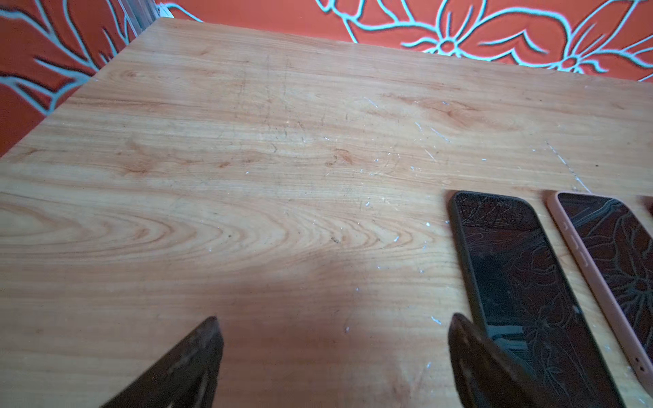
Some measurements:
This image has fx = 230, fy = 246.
Prompt: Not the pixel distance, the real one: how far is the black case @ (x=462, y=248) from the pink case @ (x=579, y=252)? (Unit: cm) A rough figure will do.
Response: 10

Prompt: How far away from the viewer does the black case @ (x=462, y=248) sit? (Unit: cm) A rough figure will do.
Response: 18

Prompt: Report the depth value at the pink case @ (x=579, y=252). (Unit: cm) A rough figure will do.
Response: 19

Prompt: Check whether the distance from the camera to the surface at (x=265, y=31) is below 26 cm. Return a boolean.
Response: False

